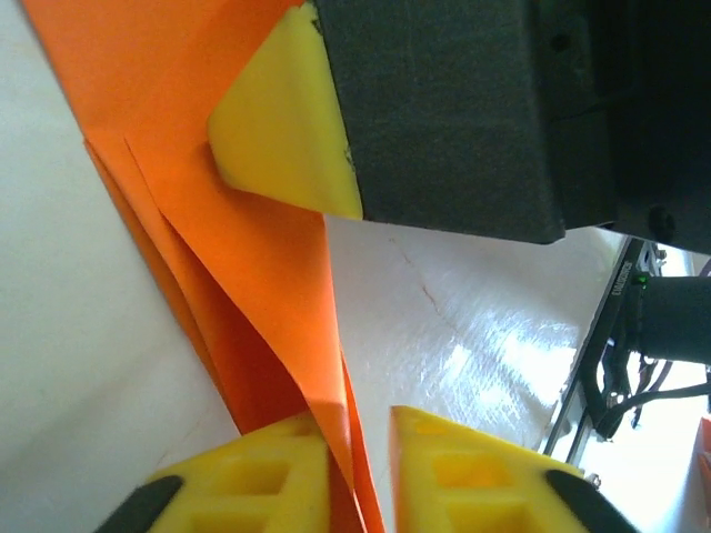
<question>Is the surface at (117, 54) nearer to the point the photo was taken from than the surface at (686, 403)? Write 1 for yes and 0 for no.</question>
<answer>1</answer>
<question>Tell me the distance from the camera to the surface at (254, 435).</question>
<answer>Approximately 0.08 m.</answer>
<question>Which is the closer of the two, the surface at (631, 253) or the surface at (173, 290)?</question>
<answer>The surface at (173, 290), I think.</answer>
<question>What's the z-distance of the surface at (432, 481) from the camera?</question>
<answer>Maybe 0.06 m.</answer>
